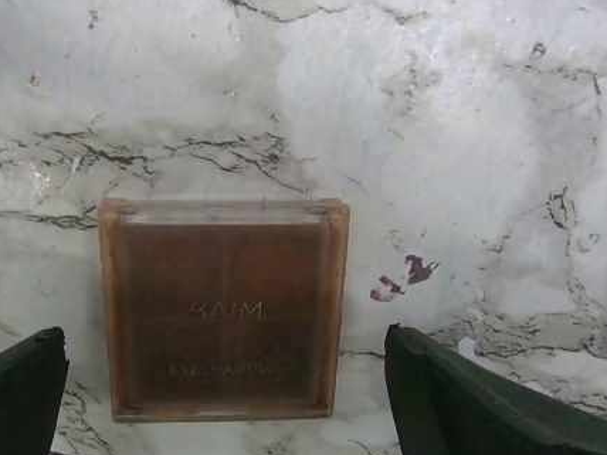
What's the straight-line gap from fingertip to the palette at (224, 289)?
1.6 cm

